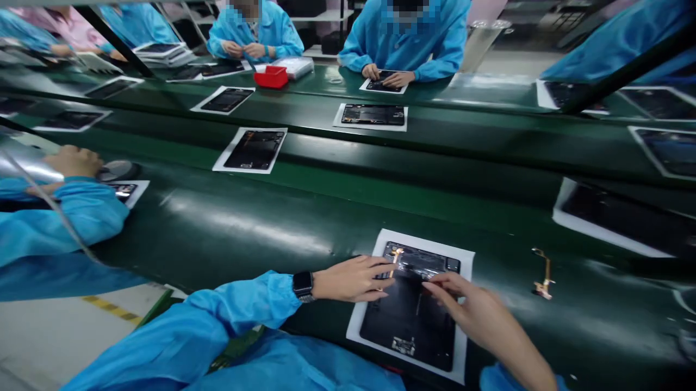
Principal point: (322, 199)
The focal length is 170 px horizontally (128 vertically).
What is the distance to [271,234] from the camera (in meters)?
0.426

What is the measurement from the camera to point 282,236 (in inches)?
16.59

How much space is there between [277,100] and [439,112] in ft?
2.157

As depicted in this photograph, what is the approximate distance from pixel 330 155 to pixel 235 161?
31.8cm

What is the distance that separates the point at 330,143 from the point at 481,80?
78.1 cm

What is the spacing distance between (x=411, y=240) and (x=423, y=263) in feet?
0.217

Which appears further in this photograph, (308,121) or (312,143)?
(308,121)

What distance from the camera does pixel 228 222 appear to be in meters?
0.456

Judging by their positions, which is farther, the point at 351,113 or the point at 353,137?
the point at 351,113

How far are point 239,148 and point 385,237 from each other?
0.606 metres

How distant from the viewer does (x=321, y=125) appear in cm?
63.3

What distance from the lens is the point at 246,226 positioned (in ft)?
1.455

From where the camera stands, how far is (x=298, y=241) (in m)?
0.410

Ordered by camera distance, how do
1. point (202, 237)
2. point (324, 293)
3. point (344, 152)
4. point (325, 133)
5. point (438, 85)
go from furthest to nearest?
point (438, 85) → point (325, 133) → point (344, 152) → point (202, 237) → point (324, 293)

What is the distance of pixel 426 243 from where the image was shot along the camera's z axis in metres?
0.383

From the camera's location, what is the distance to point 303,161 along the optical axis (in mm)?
544

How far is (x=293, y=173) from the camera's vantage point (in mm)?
522

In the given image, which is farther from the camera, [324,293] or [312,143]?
[312,143]

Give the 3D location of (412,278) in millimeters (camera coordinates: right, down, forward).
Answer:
(187, 220, 352)

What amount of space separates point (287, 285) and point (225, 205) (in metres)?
0.330

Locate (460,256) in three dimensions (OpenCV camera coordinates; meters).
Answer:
(0.296, 0.166, 0.364)

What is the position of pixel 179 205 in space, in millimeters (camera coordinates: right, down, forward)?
(-418, 26, 489)

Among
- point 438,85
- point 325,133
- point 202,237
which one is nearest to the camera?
point 202,237
